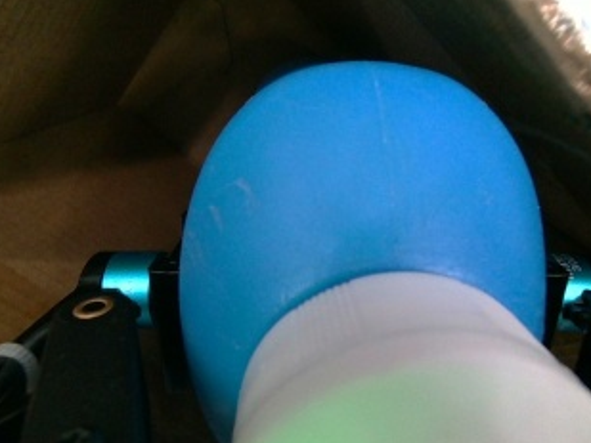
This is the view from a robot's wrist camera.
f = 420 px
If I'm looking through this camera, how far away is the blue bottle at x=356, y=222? approx. 2.8 in
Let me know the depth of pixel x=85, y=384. approx. 2.4 in
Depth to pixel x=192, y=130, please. approx. 8.4 in
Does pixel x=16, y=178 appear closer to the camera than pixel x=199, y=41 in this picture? yes
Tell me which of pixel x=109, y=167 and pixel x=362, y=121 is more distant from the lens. pixel x=109, y=167
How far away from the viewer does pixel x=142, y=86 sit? approx. 8.1 in
